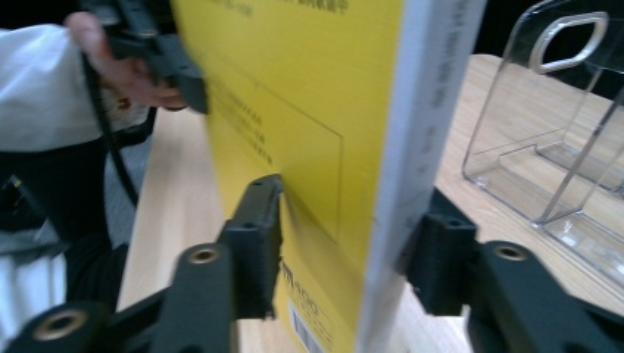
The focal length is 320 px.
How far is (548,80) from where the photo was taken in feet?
0.89

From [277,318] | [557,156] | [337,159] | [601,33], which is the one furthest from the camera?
[557,156]

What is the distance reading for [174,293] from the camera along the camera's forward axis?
5.6 centimetres

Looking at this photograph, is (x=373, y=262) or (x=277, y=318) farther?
(x=277, y=318)

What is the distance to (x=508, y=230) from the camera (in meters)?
0.25

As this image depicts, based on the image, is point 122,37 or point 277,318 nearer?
point 122,37

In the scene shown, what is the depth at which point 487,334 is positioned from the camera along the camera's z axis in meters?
0.06

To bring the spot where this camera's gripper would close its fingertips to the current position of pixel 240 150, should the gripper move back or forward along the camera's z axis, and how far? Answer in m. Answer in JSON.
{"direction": "forward", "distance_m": 0.038}

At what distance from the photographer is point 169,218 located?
0.858ft

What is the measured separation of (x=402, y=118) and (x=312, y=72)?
0.02 metres

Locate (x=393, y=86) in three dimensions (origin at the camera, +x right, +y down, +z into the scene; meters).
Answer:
(0.016, -0.017, 0.061)

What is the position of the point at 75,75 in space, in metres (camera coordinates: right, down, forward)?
(-0.207, -0.088, 0.279)

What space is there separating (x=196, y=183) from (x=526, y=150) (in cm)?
33.0

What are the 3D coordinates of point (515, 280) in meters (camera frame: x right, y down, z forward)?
(0.037, 0.019, 0.058)

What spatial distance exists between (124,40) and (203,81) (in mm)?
53

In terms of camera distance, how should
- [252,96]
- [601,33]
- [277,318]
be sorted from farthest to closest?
[601,33]
[277,318]
[252,96]

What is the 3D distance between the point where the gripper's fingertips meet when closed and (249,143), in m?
0.04

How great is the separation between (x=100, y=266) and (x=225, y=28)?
274mm

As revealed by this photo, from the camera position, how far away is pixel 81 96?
290 millimetres

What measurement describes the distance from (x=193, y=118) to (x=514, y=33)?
345 mm

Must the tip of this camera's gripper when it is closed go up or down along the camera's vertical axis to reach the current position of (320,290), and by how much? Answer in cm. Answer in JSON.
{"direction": "down", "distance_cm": 3.6}

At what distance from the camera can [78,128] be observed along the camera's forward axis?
30.9cm

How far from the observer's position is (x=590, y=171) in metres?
0.22

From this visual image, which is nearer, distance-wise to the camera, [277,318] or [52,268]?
[277,318]

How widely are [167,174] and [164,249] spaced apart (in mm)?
98

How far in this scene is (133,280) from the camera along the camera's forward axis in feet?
0.70

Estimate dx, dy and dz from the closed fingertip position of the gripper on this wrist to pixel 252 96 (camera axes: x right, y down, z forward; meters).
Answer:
(-0.031, -0.036, 0.005)
